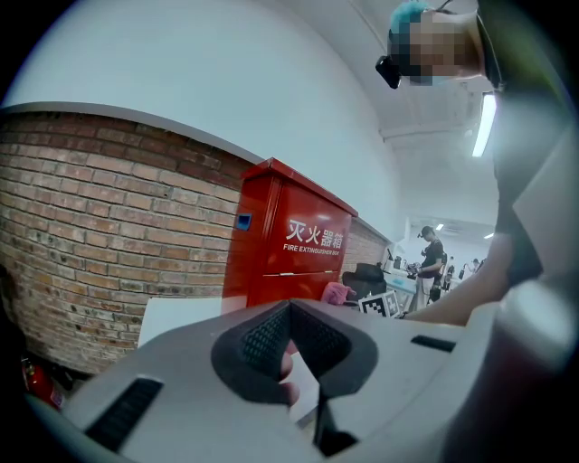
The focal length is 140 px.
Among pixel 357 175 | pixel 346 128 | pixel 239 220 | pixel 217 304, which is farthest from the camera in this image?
pixel 357 175

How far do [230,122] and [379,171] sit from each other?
5.917 feet

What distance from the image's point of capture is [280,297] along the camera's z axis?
11.69 inches

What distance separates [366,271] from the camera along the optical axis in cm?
121.1

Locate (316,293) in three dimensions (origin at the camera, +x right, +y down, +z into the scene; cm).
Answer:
(7.9, 18.2, 38.1)

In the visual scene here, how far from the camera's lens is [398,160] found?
85.46 inches

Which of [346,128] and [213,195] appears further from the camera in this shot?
[346,128]

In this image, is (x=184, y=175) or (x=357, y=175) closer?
(x=184, y=175)

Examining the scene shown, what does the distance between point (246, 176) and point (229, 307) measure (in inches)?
13.86

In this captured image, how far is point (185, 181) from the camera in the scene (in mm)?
467

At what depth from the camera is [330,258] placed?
1.310 feet

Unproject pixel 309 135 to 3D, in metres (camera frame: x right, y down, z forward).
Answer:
(0.115, -0.550, 0.676)

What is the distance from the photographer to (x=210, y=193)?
1.777ft

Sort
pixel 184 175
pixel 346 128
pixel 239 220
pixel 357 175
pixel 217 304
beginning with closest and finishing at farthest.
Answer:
pixel 239 220 < pixel 184 175 < pixel 217 304 < pixel 346 128 < pixel 357 175

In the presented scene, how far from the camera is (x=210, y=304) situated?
54.6 cm

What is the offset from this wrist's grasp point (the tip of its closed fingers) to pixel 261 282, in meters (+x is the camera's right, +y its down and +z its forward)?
(-0.063, 0.048, 0.152)

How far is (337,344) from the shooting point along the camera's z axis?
61 millimetres

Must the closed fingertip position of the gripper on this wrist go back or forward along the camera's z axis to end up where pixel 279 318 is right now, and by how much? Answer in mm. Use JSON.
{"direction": "back", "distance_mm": 21}

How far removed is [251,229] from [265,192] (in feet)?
0.265

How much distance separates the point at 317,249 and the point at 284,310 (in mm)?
268

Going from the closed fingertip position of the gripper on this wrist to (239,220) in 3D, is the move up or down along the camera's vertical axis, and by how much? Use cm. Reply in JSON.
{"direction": "up", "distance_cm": 8.3}

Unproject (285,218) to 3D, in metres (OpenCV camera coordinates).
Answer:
(-0.008, -0.028, 0.276)

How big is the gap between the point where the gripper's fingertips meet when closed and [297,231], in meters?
0.198

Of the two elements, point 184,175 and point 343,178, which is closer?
point 184,175

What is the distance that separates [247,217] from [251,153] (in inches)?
14.05

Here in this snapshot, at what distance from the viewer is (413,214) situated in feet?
9.092

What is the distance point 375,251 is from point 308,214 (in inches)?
98.64
